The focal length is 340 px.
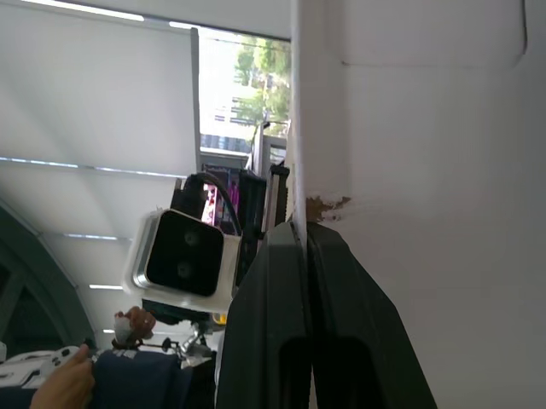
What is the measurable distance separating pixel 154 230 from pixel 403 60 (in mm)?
140

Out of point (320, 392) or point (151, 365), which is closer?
point (320, 392)

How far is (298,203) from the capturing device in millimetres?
88

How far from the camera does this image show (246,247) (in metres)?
0.202

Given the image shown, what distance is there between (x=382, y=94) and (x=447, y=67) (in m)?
0.036

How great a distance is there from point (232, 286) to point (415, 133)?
126 mm

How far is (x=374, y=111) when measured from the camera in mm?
131

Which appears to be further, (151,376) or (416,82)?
(151,376)

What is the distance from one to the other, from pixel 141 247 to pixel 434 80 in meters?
0.157

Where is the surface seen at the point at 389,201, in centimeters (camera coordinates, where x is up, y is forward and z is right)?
(0.1, 12.4, 4.5)

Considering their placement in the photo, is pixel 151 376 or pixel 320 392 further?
pixel 151 376

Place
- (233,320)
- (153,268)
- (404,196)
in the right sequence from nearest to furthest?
(233,320) → (404,196) → (153,268)

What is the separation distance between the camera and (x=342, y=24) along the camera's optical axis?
135 millimetres

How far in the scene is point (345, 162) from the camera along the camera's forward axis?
0.405 ft

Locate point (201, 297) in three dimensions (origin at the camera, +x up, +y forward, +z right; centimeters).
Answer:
(-5.1, 18.3, -3.6)

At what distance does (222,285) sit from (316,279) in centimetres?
13.0

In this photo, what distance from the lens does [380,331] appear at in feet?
0.203

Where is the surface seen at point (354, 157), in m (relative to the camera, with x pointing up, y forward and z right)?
(0.018, 0.125, 0.032)

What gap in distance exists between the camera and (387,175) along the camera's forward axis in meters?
0.126

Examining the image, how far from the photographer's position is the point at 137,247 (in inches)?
6.78

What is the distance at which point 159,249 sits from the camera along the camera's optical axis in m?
0.171

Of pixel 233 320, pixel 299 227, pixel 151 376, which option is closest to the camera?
pixel 233 320
